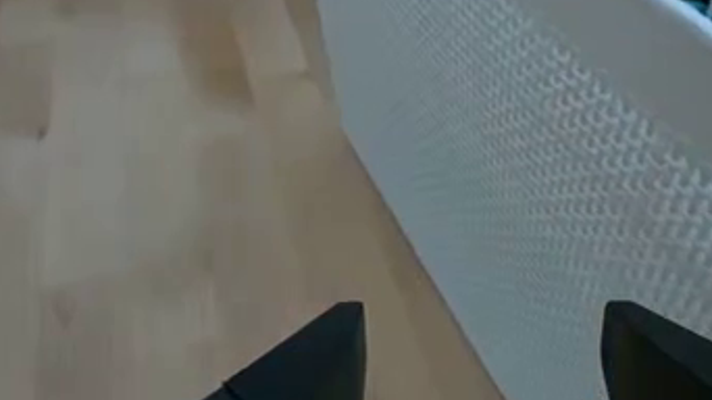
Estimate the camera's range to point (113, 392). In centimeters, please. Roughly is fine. Point (113, 392) sits about 32 centimeters away.
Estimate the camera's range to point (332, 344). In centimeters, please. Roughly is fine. Point (332, 344) sits about 9 centimeters away.
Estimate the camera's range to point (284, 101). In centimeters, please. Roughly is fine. Point (284, 101) sits about 48 centimeters away.
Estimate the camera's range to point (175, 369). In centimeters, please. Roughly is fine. Point (175, 369) sits about 33 centimeters away.
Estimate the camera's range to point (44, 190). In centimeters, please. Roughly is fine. Point (44, 190) sits about 43 centimeters away.
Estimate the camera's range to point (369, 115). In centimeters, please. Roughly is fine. Point (369, 115) sits about 36 centimeters away.
